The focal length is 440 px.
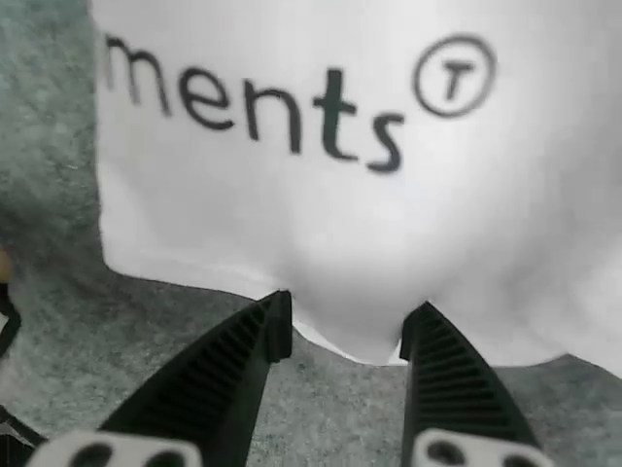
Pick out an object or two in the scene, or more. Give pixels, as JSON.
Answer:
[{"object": "white shirt", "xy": [340, 195]}]

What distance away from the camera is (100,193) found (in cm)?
13.7

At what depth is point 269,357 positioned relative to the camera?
0.119 m

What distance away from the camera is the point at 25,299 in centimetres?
16.3

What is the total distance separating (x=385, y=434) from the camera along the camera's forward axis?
0.204m

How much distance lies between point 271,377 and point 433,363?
107mm

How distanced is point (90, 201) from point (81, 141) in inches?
0.82

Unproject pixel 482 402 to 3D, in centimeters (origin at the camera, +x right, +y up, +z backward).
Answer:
(3.2, -3.3, -8.7)

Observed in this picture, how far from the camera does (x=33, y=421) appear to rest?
19.5cm

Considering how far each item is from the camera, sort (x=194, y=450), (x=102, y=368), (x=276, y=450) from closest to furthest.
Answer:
(x=194, y=450) → (x=102, y=368) → (x=276, y=450)

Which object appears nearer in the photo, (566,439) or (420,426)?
(420,426)

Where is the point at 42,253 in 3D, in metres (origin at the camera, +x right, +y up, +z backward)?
(-0.098, -0.007, -0.155)

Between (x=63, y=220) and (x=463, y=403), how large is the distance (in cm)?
13.7

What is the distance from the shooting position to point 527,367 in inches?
7.08

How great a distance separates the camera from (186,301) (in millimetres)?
168

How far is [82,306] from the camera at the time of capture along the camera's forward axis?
0.166 m

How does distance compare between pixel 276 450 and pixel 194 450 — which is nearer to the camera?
pixel 194 450

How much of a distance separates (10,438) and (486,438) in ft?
0.764
